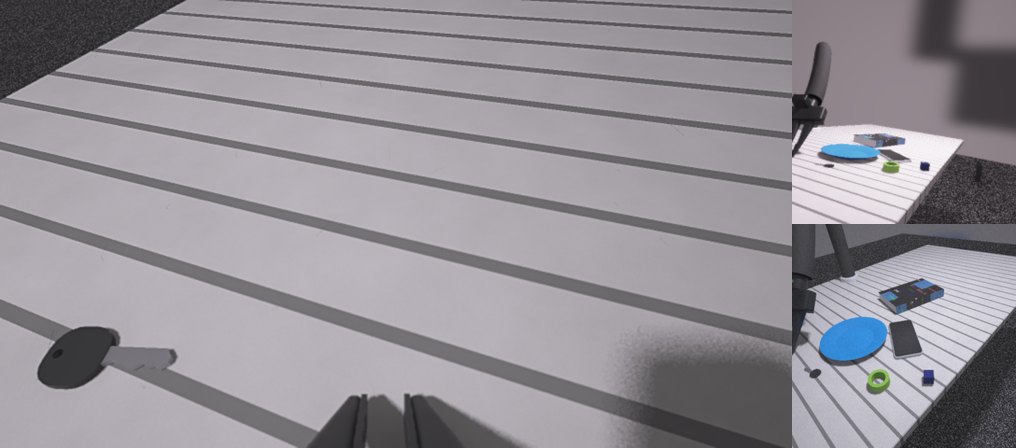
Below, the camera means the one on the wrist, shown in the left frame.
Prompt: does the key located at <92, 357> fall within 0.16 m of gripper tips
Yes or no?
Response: yes

